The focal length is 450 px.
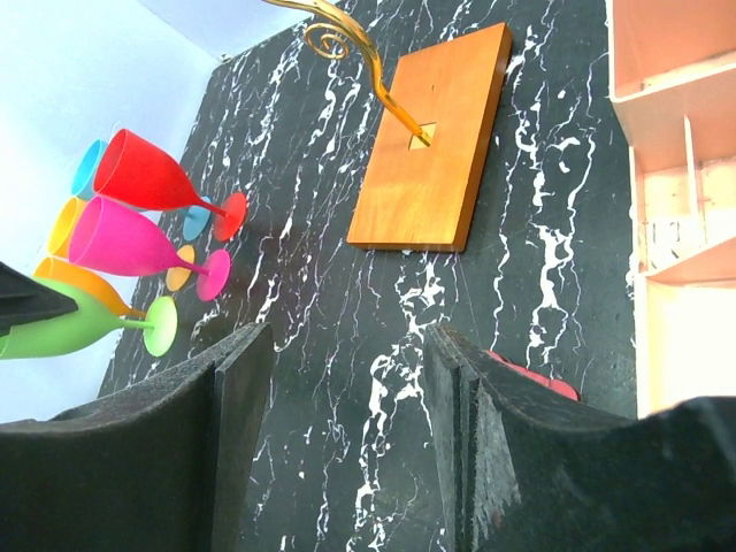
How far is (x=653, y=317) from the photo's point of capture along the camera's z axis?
0.24 meters

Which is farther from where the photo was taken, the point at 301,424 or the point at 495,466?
the point at 301,424

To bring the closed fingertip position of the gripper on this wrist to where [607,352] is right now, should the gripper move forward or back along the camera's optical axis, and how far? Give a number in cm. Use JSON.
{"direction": "forward", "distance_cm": 12.9}

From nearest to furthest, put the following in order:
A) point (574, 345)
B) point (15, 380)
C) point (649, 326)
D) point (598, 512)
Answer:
point (598, 512)
point (649, 326)
point (574, 345)
point (15, 380)

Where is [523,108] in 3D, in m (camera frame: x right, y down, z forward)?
(0.130, -0.144, 0.377)

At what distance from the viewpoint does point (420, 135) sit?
1.345ft

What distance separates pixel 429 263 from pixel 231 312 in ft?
0.94

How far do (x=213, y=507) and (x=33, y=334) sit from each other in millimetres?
442

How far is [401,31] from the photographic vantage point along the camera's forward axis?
1.718 feet

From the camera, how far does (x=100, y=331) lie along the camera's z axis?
18.83 inches

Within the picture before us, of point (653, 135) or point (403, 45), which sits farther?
point (403, 45)

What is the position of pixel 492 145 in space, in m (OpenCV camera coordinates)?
(0.106, -0.115, 0.385)

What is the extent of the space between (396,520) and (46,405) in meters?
0.66

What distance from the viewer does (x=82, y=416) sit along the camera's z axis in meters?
0.07

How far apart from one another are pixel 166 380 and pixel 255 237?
503 mm

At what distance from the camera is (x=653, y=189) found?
0.910 feet

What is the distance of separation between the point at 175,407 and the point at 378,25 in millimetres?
589

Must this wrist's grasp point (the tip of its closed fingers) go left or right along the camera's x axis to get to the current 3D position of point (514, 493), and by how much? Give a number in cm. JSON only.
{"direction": "right", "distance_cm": 2.9}

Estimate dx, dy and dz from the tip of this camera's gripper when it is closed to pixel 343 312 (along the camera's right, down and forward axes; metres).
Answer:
(-0.017, 0.014, 0.287)

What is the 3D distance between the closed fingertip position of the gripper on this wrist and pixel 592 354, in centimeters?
20.2

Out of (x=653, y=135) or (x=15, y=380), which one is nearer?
(x=653, y=135)

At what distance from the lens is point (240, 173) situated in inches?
26.05

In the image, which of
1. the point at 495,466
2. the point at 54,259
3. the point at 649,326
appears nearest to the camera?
the point at 495,466

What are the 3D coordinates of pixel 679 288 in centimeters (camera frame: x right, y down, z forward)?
(16.6, 0.4, 23.9)

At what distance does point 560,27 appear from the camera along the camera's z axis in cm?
38.0

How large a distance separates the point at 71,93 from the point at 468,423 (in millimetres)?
878

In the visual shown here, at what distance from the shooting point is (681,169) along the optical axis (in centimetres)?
27.0
